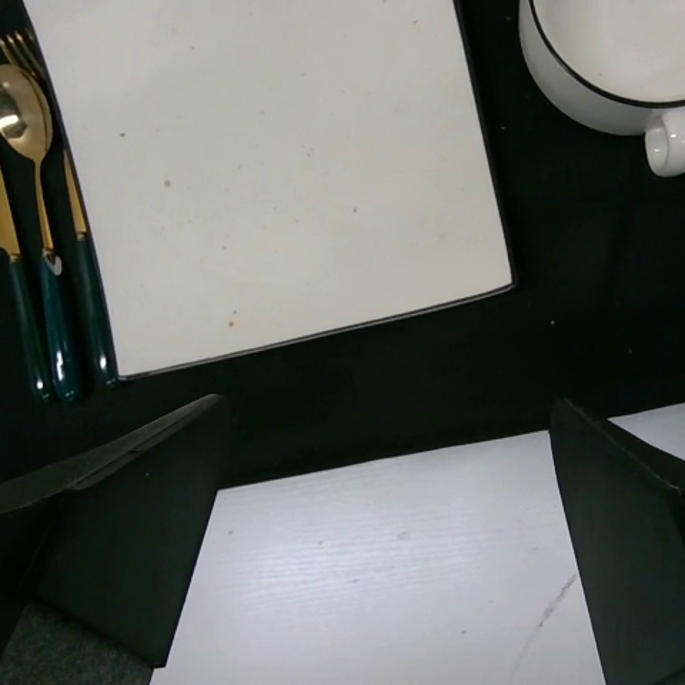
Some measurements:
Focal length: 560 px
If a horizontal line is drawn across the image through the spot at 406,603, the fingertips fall above it.
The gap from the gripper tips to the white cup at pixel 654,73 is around 207 millimetres.
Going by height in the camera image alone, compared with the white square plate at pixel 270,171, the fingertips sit lower.
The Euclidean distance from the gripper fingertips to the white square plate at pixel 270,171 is 183 millimetres.
